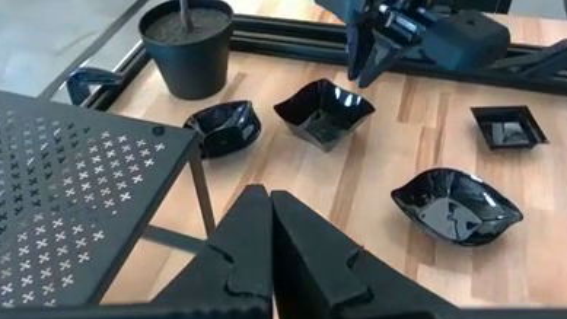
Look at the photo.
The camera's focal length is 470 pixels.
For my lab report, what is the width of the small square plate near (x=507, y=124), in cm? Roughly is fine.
About 6 cm.
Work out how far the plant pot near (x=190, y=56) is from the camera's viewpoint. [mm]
It's about 567 mm away.
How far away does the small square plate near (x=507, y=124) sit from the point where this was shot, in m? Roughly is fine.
0.52 m, roughly.
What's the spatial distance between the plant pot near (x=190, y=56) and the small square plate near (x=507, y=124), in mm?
About 366 mm apart.
